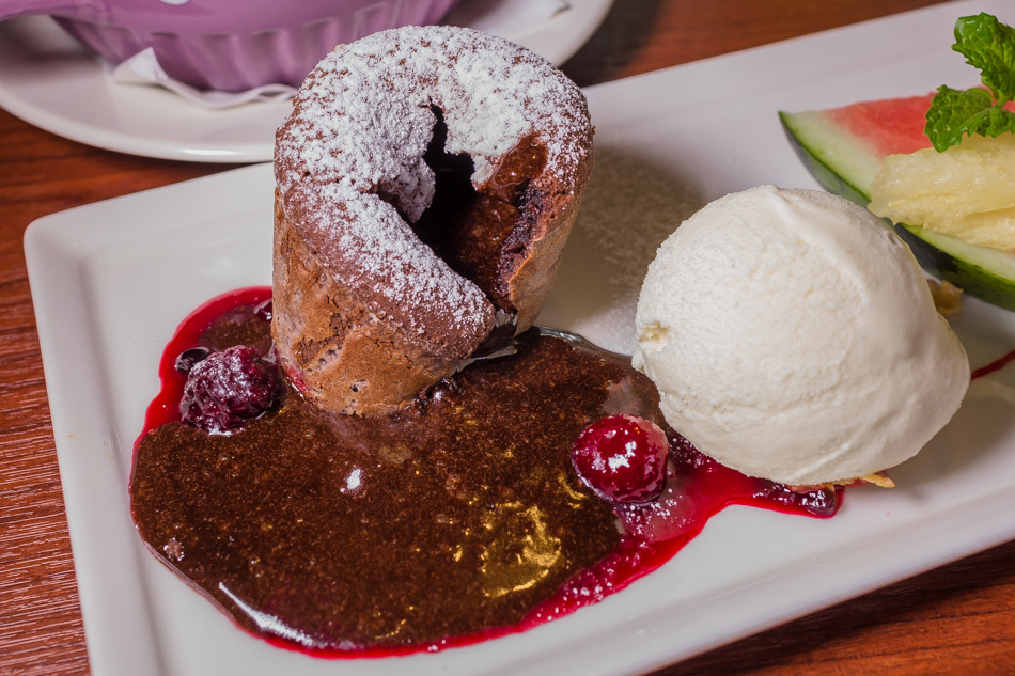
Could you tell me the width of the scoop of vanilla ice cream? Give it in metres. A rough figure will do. Around 0.06 metres
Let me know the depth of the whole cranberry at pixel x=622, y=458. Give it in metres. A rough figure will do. Around 0.23 metres
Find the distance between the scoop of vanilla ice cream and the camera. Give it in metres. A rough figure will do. Around 0.22 metres
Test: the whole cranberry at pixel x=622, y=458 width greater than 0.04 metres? No
